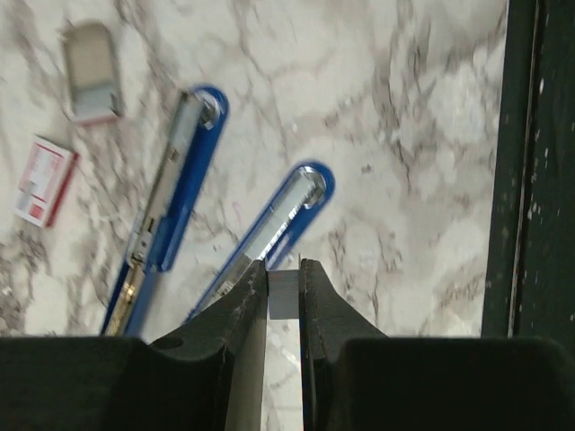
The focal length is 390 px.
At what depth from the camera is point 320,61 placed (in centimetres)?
30.0

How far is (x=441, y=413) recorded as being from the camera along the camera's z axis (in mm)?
30

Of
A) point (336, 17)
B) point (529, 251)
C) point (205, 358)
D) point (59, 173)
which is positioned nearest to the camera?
point (205, 358)

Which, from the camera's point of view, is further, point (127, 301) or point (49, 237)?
point (49, 237)

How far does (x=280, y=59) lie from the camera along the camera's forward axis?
1.001 feet

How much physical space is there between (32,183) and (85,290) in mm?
99

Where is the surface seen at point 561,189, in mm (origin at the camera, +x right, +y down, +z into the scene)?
(195, -19, 265)

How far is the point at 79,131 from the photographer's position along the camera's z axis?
0.34 metres

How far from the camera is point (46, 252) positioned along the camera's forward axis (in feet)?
1.13

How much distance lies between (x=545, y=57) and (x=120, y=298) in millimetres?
362

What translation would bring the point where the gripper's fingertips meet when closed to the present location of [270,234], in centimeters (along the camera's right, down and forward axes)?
(-1.2, -0.7, 12.9)

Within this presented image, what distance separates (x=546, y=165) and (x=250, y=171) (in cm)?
21.8

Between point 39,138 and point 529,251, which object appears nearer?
point 529,251

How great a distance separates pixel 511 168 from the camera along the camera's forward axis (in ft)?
0.90

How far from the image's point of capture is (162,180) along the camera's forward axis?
0.29 metres

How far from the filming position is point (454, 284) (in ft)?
0.93

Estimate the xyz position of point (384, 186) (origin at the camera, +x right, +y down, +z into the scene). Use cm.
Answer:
(7.3, -2.2, 29.1)

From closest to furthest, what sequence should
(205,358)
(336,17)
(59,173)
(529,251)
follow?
(205,358)
(529,251)
(336,17)
(59,173)

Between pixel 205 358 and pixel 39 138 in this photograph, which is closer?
pixel 205 358

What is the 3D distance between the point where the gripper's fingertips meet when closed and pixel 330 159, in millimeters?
165

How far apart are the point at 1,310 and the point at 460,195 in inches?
15.70

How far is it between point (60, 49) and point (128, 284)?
0.21 meters

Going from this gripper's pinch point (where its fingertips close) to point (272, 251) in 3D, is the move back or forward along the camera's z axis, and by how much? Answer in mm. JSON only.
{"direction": "forward", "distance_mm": 143}

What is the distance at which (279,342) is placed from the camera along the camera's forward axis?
30.6cm

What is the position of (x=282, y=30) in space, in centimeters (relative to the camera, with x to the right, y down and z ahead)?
(-0.3, -14.5, 30.5)

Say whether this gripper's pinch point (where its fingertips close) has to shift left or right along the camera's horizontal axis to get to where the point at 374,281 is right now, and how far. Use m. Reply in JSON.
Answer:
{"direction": "right", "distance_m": 0.066}

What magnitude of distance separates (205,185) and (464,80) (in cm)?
21.3
